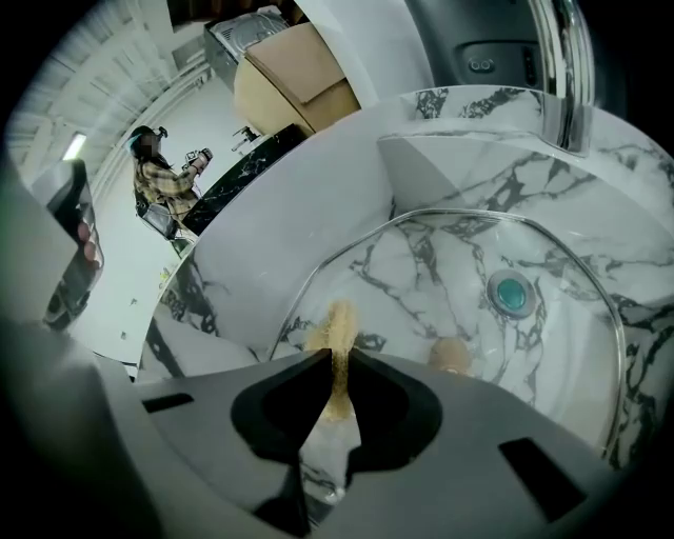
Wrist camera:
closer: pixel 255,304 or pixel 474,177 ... pixel 474,177
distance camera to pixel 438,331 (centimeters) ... 14.1
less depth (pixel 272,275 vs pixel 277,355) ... pixel 272,275
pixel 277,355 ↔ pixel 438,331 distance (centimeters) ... 20.7
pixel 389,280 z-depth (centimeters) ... 19.9
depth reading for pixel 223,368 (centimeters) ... 13.8
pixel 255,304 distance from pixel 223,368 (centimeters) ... 8.3
